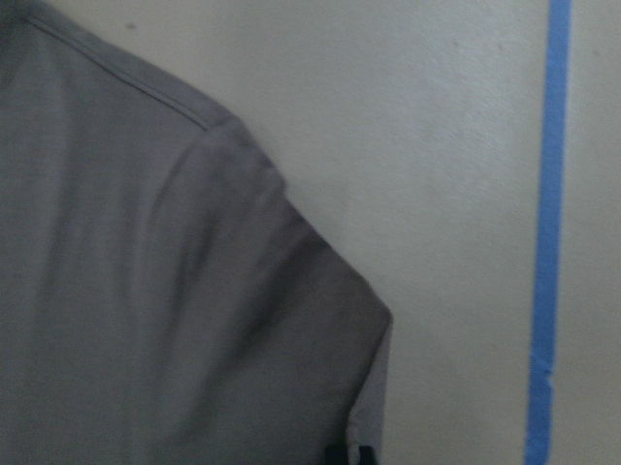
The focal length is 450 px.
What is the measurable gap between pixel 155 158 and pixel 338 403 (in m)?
0.15

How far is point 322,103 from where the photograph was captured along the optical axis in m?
0.22

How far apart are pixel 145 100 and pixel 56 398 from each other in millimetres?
152

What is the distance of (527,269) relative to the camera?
0.20 meters

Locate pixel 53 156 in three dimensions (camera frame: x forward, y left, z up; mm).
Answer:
(232, 133, 39)

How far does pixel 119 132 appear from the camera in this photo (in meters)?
0.23

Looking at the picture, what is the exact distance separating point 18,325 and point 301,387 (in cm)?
14.1

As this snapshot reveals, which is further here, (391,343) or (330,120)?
(330,120)

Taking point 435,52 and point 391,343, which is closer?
point 391,343

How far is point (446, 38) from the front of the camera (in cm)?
22.1

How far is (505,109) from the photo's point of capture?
0.21 metres

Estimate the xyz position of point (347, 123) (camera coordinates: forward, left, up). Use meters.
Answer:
(0.220, -0.018, 0.053)

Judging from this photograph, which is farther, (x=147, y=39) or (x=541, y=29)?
(x=147, y=39)

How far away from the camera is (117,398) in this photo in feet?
0.67

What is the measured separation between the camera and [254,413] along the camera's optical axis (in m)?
0.20

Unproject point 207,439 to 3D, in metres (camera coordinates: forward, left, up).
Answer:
(0.199, 0.046, -0.093)

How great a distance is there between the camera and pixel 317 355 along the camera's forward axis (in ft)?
0.66

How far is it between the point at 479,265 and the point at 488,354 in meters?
0.04

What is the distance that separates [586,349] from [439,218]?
8.2cm

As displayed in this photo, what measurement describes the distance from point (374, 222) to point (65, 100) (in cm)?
17.4

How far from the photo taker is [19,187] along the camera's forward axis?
0.757ft
